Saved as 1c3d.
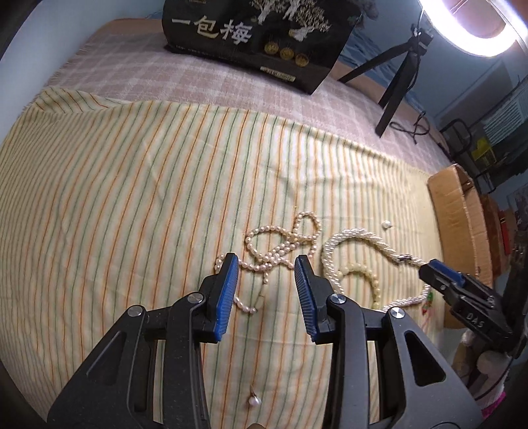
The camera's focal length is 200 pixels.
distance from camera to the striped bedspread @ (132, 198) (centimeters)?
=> About 12.5 cm
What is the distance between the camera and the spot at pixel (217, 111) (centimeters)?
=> About 17.6 cm
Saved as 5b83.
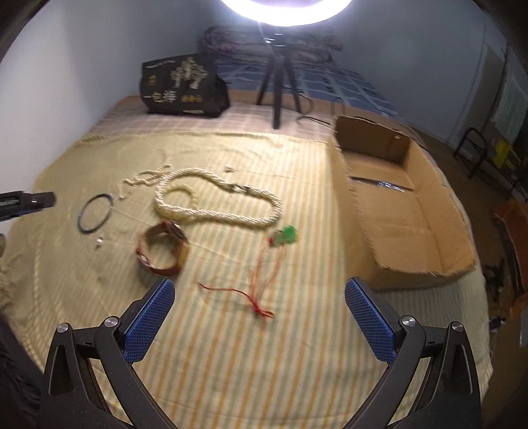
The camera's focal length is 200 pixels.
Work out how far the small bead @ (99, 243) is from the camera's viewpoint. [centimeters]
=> About 20.2 cm
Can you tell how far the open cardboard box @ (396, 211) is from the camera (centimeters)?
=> About 24.2 cm
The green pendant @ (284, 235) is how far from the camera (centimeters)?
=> About 21.9 cm
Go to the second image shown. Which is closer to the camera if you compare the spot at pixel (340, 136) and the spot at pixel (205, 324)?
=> The spot at pixel (205, 324)
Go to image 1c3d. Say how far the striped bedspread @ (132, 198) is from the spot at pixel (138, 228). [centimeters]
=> About 2.3 cm
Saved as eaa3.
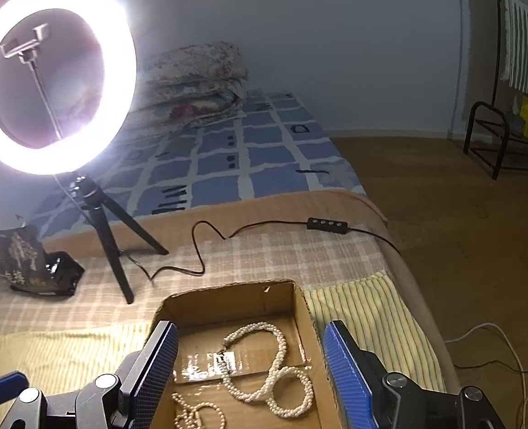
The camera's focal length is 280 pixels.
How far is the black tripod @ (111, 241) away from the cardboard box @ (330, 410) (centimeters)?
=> About 36.3 cm
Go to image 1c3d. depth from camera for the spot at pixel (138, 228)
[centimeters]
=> About 12.0 cm
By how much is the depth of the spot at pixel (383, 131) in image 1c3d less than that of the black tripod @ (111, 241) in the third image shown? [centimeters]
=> 10.3 cm
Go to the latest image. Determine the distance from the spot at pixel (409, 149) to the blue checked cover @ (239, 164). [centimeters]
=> About 121.0 cm
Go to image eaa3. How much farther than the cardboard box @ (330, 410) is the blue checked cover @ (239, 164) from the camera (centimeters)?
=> About 54.6 cm
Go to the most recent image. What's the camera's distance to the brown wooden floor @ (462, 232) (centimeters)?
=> About 90.8 cm
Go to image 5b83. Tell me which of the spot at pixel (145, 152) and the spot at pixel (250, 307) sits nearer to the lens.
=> The spot at pixel (250, 307)
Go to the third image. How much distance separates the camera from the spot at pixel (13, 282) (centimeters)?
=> About 39.0 cm
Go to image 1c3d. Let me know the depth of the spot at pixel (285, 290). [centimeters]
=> About 13.9 cm
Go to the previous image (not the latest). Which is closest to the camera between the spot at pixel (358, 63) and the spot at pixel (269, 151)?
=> The spot at pixel (269, 151)
